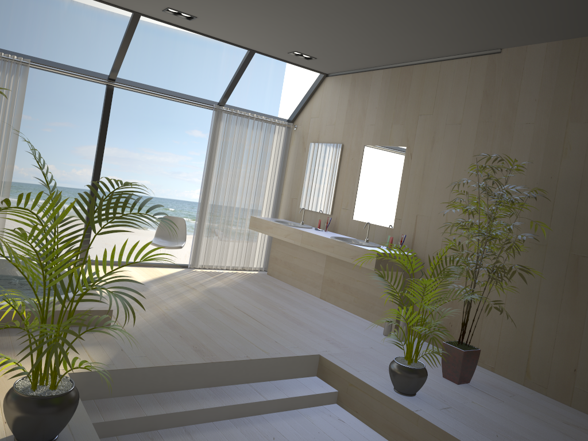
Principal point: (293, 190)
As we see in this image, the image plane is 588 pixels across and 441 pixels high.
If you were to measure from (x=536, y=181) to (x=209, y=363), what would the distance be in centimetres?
290

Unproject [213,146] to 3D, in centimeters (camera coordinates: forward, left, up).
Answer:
(644, 101, 55)

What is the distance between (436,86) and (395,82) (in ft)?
1.94

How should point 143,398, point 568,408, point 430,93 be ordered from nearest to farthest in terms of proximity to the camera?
point 143,398, point 568,408, point 430,93

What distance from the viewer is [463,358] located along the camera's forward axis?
147 inches

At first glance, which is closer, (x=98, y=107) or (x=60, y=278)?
(x=60, y=278)

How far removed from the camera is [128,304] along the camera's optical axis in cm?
210

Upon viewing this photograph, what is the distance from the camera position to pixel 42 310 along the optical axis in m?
2.15

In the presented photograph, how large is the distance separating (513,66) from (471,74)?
1.39 feet

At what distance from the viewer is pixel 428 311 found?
4821 millimetres

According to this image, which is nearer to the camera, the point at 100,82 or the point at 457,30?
the point at 457,30

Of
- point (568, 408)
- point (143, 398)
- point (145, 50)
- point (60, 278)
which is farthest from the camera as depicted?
point (145, 50)

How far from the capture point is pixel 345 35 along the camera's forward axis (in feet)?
15.9

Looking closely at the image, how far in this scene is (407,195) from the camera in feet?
17.1

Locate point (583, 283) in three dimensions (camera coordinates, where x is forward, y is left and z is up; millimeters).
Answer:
(3713, -2116, -686)

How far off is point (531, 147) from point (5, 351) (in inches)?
160

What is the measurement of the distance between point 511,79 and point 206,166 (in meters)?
3.64

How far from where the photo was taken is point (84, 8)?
1493cm

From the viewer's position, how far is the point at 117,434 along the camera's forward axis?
111 inches

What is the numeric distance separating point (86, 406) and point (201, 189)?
366 centimetres

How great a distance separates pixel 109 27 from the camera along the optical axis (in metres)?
15.3

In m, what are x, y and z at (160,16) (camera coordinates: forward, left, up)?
(5.22, 1.37, 1.78)

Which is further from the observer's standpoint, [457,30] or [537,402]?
[457,30]
